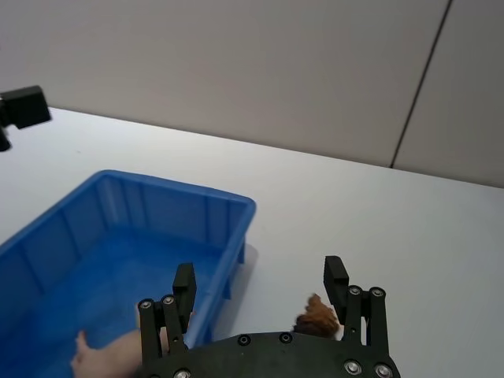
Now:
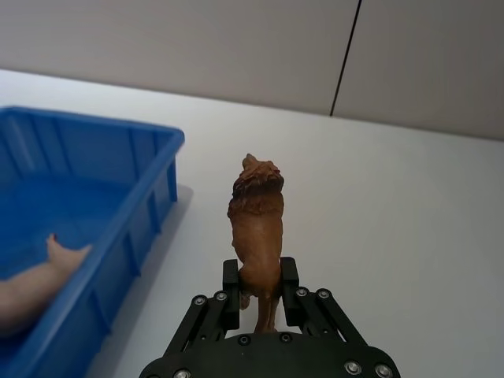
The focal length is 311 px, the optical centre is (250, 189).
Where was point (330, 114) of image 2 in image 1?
[390, 166]
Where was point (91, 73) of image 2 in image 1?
[163, 119]
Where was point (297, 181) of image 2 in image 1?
[359, 245]
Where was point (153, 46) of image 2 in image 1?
[221, 98]
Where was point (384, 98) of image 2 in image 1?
[450, 154]
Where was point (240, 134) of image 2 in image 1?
[301, 188]
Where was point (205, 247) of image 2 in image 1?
[271, 316]
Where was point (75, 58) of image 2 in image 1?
[150, 106]
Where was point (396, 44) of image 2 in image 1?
[466, 102]
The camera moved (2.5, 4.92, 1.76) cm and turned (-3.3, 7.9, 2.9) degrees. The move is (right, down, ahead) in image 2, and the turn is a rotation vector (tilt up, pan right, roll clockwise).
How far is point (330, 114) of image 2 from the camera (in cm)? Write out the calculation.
Same point in image 1: (390, 166)
Lens distortion: small
Corrected for the turn = (390, 166) rotated by (3.3, -7.9, -2.9) degrees = (340, 144)
Parallax in y = 144 − 114 = 30 px
Pixels from centre = 144 − 189 = -45 px
Depth = (focal length × move down − pixels from centre × move ahead) / parallax = (311 × 4.92 − (-45) × 1.76) / 30 = (1530.12 − (-79.2)) / 30 = 1609.32 / 30 = 53.6 cm
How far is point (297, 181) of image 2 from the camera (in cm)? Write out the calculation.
Same point in image 1: (359, 245)
Lens distortion: small
Corrected for the turn = (359, 245) rotated by (3.3, -7.9, -2.9) degrees = (314, 221)
Parallax in y = 221 − 181 = 40 px
Pixels from centre = 221 − 189 = 32 px
Depth = (focal length × move down − pixels from centre × move ahead) / parallax = (311 × 4.92 − 32 × 1.76) / 40 = (1530.12 − 56.32) / 40 = 1473.8 / 40 = 36.8 cm
